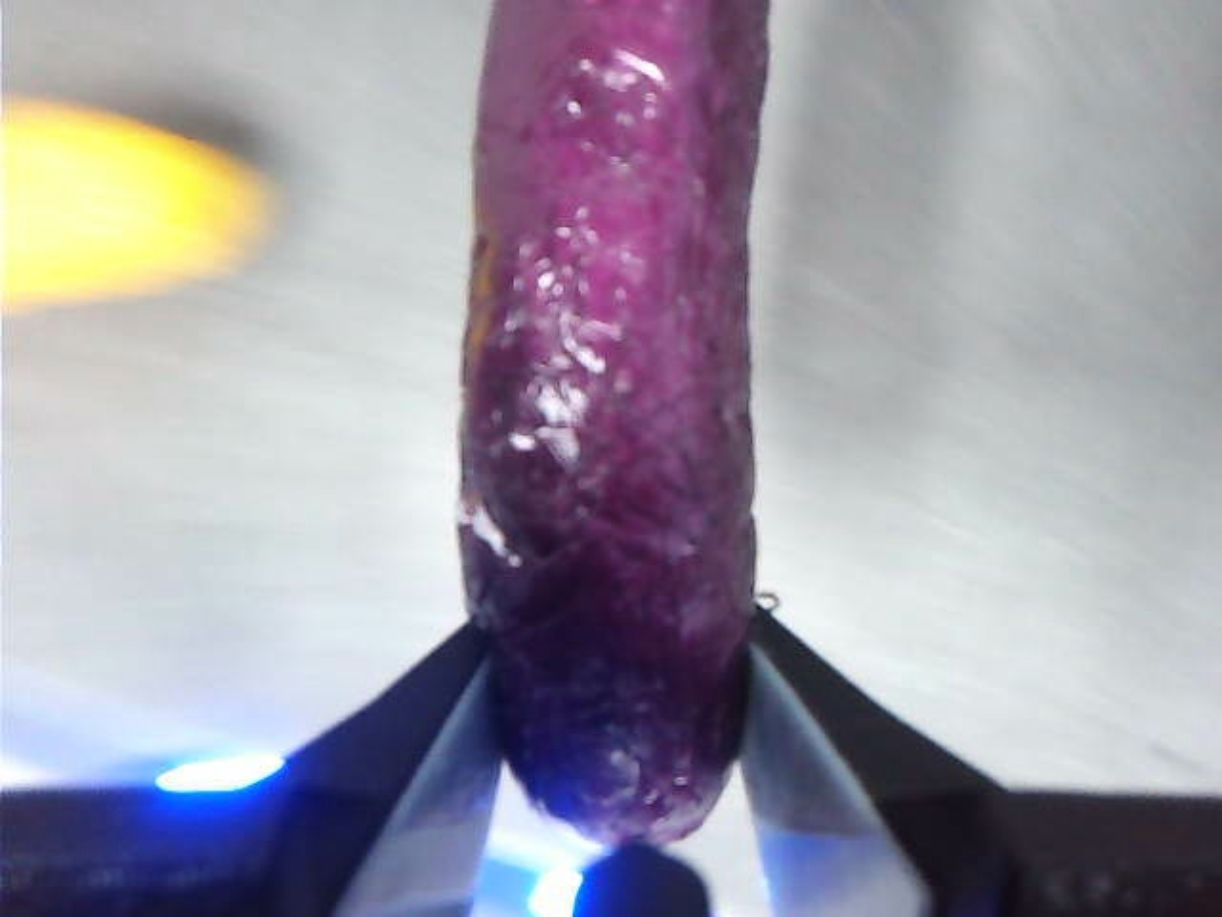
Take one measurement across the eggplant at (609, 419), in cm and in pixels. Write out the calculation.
Actual size ≈ 3.4 cm
Opposite edges: (463, 416), (751, 423)
Size in pixels = √((751 − 463)² + (423 − 416)²) = 288 px
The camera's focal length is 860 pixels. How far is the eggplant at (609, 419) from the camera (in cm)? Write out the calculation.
Distance = focal length × actual size ÷ size in pixels = 860 × 3.4 ÷ 288 = 10.2 cm
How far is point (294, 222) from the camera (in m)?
0.23
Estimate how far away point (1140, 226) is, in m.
0.19
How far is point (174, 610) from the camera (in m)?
0.26
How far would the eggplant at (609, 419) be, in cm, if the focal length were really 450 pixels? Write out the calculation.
Distance = focal length × actual size ÷ size in pixels = 450 × 3.4 ÷ 288 = 5.3 cm
